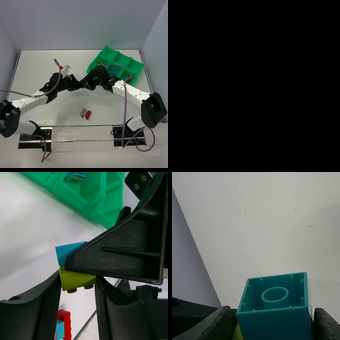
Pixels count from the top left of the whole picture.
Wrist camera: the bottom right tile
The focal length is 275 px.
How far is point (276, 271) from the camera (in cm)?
42.9
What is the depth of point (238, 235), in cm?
47.3
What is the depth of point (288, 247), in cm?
37.5
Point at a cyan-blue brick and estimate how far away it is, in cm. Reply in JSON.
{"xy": [275, 309], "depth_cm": 12.3}
